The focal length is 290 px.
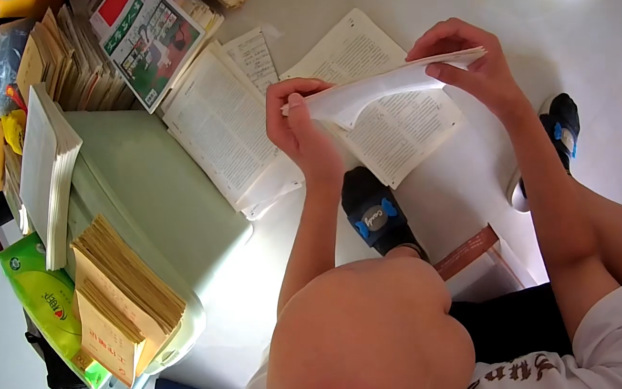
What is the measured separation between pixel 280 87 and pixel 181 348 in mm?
453

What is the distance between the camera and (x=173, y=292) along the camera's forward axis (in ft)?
1.176

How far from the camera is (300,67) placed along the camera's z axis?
0.560 m

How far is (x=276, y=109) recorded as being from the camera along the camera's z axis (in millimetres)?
295

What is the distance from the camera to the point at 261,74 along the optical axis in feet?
1.911

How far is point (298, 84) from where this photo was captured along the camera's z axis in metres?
0.286

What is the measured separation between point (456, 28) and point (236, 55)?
0.483m

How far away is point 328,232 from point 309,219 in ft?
0.109

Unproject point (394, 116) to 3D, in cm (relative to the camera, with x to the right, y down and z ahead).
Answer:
(16.1, -15.5, 54.6)

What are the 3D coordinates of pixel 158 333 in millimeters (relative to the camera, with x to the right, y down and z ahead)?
(-217, 185, 331)

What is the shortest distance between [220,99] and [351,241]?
446 millimetres

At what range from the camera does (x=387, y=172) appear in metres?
0.567

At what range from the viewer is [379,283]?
20.1 cm

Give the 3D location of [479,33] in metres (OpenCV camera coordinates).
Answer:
(0.171, -0.174, 0.237)

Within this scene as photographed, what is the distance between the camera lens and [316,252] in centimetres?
37.7

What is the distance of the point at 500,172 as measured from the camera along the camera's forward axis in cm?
53.4
